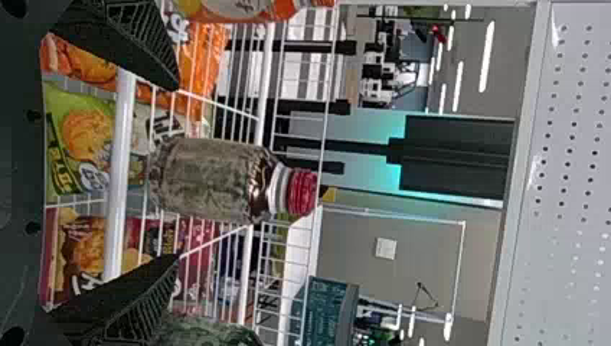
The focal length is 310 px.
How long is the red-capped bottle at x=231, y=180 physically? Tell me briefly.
Judging from the image, the red-capped bottle at x=231, y=180 is about 13.1cm long.
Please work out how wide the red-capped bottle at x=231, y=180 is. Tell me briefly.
The estimated width of the red-capped bottle at x=231, y=180 is 6.1cm.
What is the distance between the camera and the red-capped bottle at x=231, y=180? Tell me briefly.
The red-capped bottle at x=231, y=180 appears at a camera distance of 22.5cm.
